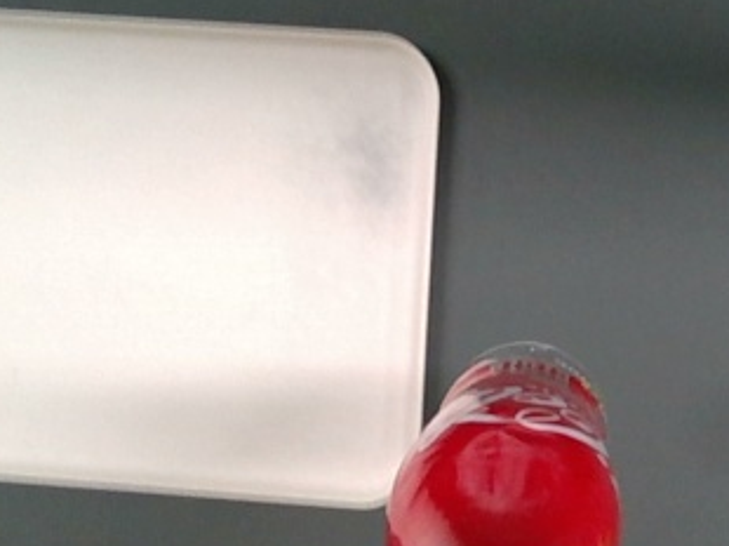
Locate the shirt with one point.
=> I can't tell, because I don't see any shirt.
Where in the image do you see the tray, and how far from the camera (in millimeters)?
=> <92, 241>, 557 millimetres
